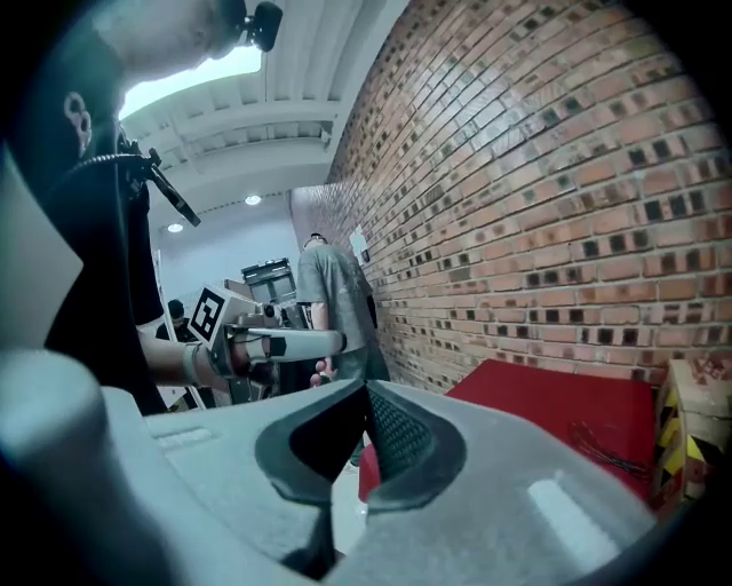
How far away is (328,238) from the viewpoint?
225.7cm

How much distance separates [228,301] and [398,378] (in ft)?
5.340

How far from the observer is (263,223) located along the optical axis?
15.454 feet

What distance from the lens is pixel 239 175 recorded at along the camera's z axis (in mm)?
1185

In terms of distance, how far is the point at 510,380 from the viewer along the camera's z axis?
44.7 centimetres

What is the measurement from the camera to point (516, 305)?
1.589 ft

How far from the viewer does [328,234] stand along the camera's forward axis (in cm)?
218.9

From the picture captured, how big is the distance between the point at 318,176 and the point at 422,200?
1.492m

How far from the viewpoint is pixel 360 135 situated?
3.047 ft

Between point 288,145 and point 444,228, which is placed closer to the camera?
point 444,228

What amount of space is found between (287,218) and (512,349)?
6125mm

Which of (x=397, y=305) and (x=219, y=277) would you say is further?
(x=219, y=277)

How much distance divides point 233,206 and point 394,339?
6.108 m

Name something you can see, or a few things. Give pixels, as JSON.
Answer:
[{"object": "red table", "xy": [562, 402]}]

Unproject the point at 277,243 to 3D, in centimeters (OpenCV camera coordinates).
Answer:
(-279.0, -162.8, 489.4)

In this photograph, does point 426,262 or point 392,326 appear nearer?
point 426,262

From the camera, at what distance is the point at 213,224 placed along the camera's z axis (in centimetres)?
399.2

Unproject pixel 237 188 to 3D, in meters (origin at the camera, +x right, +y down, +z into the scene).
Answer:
(-1.287, -1.065, 1.312)
